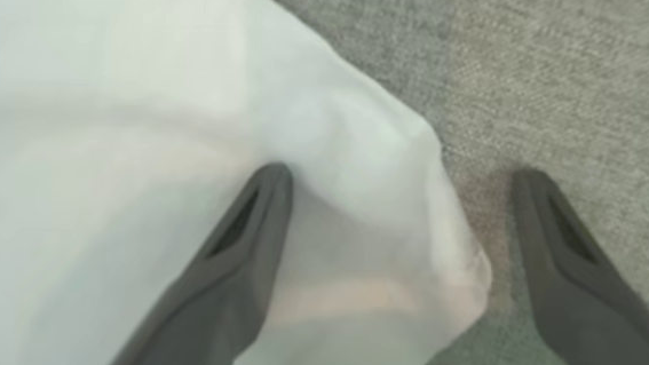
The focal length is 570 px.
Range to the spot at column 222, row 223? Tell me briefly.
Maybe 3.6 in.
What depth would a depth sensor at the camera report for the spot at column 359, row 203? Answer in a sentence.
Its depth is about 3.7 in.
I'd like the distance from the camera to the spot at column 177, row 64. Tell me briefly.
Depth: 3.6 in.
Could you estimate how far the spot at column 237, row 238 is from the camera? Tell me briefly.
Looks like 3.6 in.
